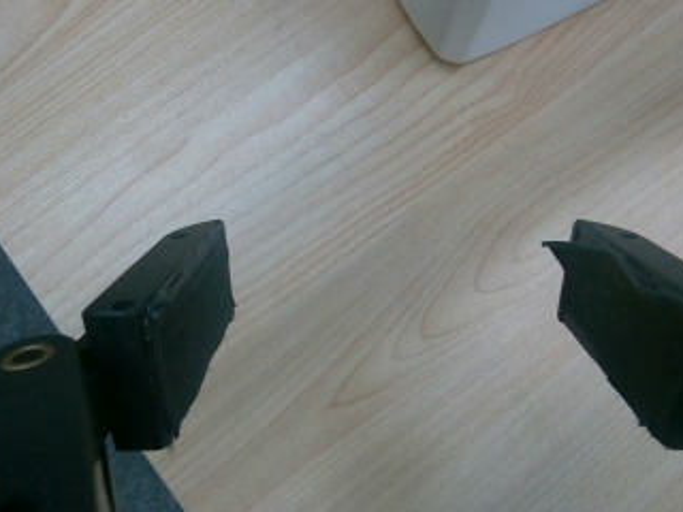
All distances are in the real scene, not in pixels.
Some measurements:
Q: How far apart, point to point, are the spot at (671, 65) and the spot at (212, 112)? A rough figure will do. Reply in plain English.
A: ~21 cm
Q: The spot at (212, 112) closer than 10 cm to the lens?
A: nope
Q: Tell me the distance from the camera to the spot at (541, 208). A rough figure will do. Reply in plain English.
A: 20 cm or so.
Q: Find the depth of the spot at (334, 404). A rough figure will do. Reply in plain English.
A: Close to 19 cm.
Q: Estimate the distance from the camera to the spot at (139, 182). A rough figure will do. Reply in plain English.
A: It's roughly 20 cm from the lens.
